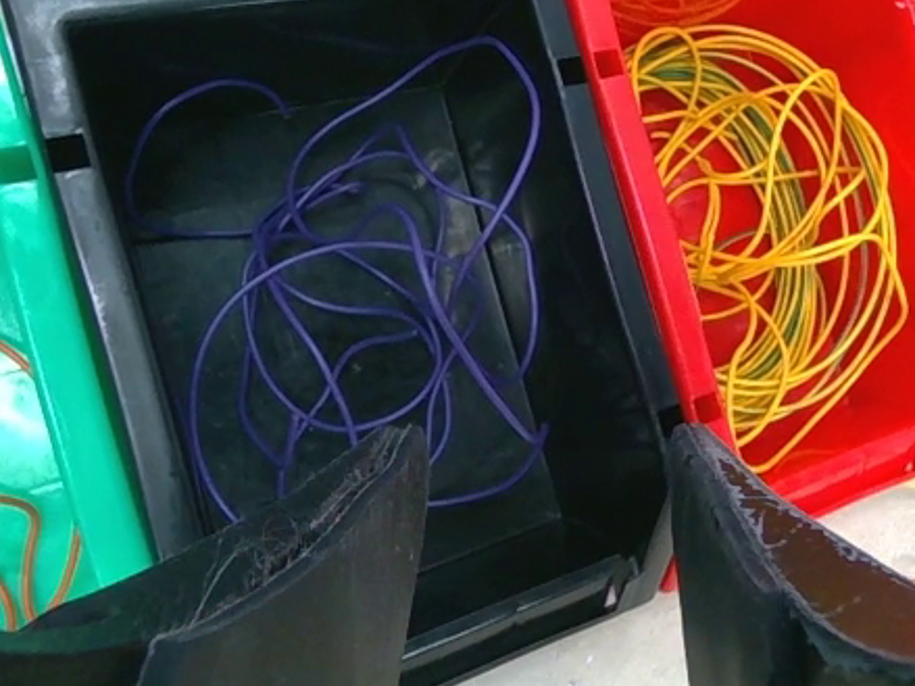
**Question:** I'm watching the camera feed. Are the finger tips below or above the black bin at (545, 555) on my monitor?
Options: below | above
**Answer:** above

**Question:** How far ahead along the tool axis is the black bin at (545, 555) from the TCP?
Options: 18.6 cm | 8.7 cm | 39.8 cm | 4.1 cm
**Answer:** 4.1 cm

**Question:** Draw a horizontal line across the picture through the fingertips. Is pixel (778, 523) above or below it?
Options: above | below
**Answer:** below

